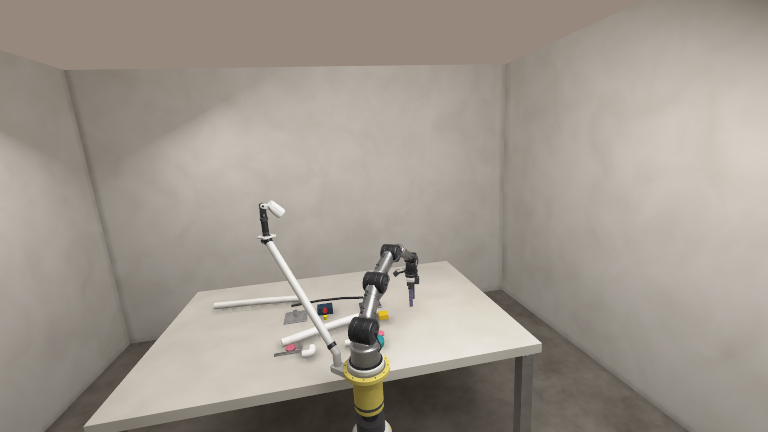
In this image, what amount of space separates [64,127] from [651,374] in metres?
4.477

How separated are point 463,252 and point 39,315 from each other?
3.439 meters

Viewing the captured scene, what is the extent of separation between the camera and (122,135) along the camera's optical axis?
2.733 meters

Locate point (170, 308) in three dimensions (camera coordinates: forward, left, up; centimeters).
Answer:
(307.7, 200.7, -87.0)

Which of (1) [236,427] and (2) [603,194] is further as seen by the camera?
(2) [603,194]

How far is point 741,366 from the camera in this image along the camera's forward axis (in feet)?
5.176

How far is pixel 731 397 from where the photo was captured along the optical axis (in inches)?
64.18

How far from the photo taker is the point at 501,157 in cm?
342.6

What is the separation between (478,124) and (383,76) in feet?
3.489

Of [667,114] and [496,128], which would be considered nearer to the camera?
[667,114]

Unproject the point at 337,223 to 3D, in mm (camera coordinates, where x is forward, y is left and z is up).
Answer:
(3227, 458, -74)

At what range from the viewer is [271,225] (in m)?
3.108

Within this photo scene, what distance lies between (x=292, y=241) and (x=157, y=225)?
1.172 metres

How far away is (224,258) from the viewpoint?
3.084 metres

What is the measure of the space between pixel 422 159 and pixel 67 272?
301.5 centimetres

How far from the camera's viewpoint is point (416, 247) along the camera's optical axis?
3.438 metres

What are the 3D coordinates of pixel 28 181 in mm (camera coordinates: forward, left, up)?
(2167, 2353, 228)

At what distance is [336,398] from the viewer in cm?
224.5

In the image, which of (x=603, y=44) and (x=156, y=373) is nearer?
(x=156, y=373)

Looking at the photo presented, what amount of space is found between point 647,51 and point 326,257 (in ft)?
9.359

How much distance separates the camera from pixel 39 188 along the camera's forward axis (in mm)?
2246

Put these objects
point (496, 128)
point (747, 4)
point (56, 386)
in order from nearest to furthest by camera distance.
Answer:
point (747, 4), point (56, 386), point (496, 128)

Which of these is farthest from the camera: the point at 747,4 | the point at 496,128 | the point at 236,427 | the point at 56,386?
the point at 496,128
